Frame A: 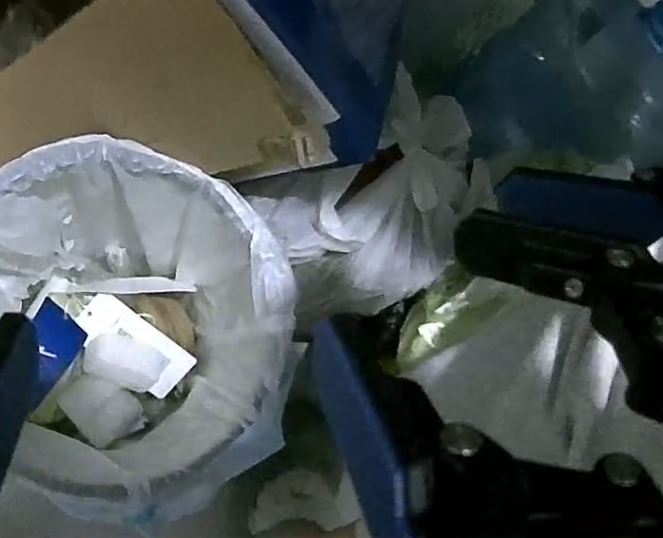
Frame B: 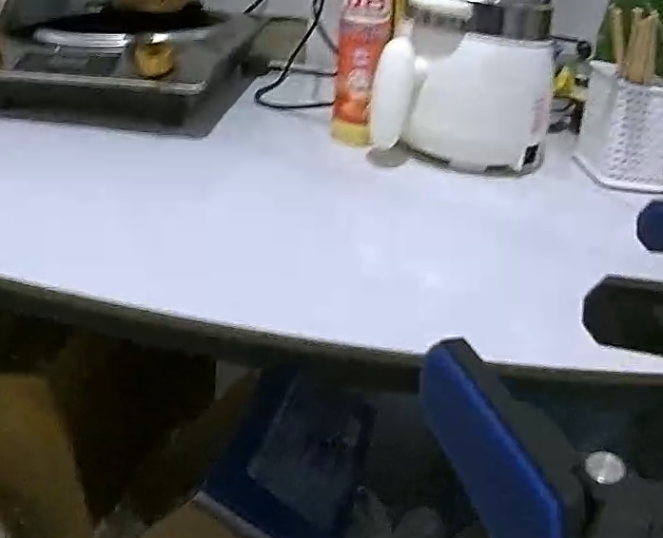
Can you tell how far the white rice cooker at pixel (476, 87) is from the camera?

I'd estimate 0.521 m.

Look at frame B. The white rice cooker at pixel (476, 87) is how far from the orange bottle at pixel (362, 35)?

About 0.124 m, straight-line.

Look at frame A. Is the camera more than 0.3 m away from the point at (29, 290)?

Yes.

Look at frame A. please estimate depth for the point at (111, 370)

0.447 m, roughly.

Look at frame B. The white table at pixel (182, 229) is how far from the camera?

Looks like 0.424 m.

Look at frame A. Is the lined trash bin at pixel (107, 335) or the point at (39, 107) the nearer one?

The point at (39, 107) is closer.

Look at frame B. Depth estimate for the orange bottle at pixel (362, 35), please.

0.545 m, roughly.

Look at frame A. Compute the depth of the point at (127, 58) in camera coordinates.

0.303 m or so.

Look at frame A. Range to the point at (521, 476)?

It's about 0.080 m away.

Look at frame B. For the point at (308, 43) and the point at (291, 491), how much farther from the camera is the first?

That's about 0.294 m.

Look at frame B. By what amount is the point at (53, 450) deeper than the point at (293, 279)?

My estimate is 0.268 m.

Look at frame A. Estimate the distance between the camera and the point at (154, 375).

The camera is 0.469 m from the point at (154, 375).

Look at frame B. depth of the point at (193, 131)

I'd estimate 0.600 m.

